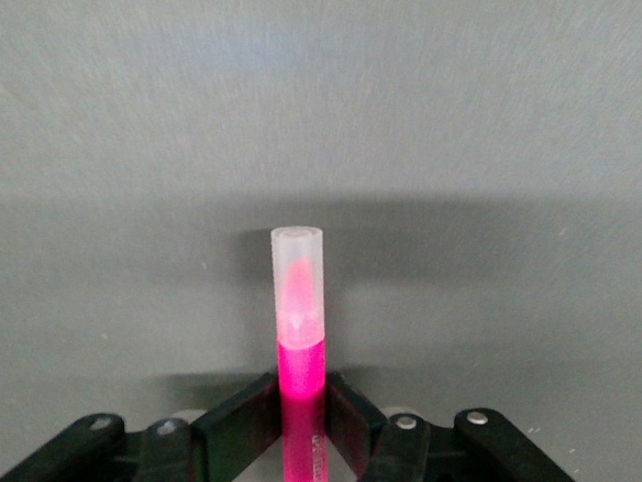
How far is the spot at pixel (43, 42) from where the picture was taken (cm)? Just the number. 12.7
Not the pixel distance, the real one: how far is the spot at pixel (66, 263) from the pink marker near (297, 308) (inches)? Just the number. 3.2
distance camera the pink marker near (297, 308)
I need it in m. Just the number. 0.123
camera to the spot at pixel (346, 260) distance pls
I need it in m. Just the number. 0.145
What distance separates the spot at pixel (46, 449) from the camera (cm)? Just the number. 9.4
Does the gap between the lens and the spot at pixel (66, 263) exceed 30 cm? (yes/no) No.
